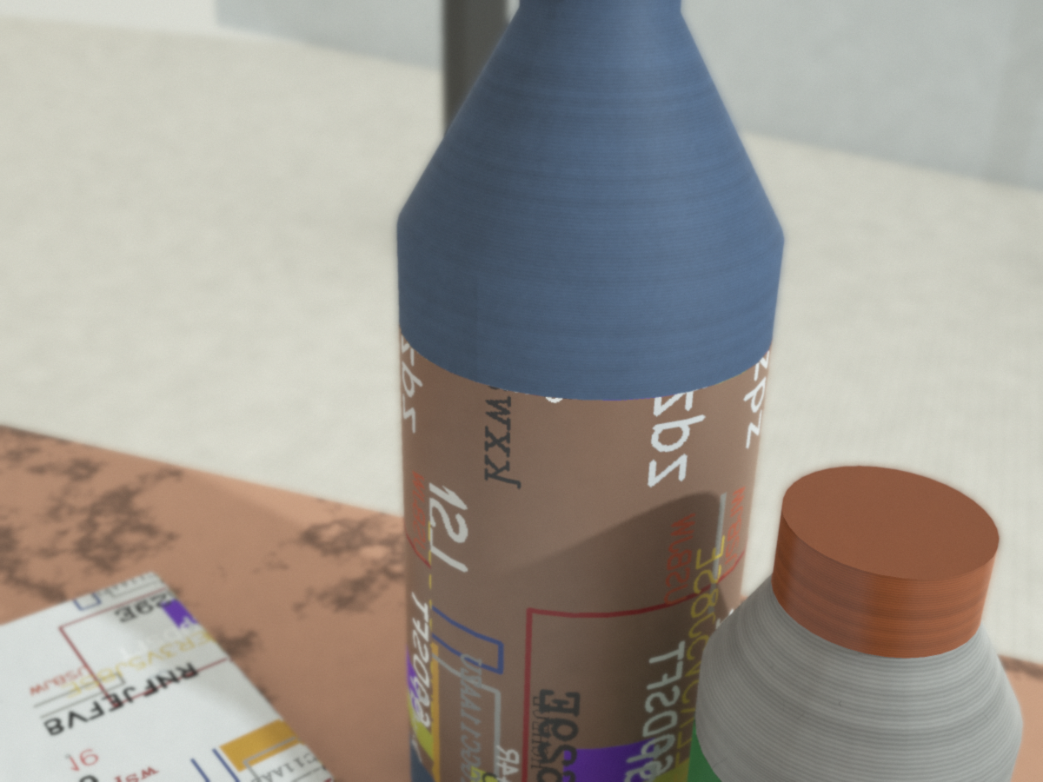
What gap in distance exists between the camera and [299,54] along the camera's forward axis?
4.767 meters

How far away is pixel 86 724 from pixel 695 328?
0.155m

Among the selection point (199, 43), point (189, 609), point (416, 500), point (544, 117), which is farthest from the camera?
point (199, 43)

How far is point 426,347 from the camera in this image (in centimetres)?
19.6

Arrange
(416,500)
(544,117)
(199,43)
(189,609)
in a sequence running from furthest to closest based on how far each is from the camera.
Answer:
(199,43) → (189,609) → (416,500) → (544,117)

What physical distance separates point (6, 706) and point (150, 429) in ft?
5.739

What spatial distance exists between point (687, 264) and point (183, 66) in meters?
4.677

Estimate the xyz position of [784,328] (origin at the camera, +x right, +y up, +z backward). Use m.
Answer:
(0.520, 0.123, -2.359)

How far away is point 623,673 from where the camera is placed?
0.209 metres

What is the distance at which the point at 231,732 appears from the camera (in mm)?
246

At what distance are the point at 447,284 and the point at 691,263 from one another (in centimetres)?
3.8

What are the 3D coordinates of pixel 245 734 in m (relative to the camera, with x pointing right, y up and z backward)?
(-0.057, -0.071, -0.245)

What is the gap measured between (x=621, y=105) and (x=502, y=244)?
0.027 meters

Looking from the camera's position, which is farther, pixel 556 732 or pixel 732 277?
pixel 556 732

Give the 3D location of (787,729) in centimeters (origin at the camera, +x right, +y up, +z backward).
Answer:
(3.7, -4.7, -16.7)

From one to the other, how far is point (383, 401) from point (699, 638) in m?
1.842

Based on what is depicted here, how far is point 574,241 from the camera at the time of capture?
0.581ft

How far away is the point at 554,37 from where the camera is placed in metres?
0.181

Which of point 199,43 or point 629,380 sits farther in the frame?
point 199,43

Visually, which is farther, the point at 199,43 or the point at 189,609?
the point at 199,43

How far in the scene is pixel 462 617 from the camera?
212 mm

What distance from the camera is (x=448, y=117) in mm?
2550

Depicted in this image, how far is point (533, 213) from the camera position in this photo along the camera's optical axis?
179 millimetres
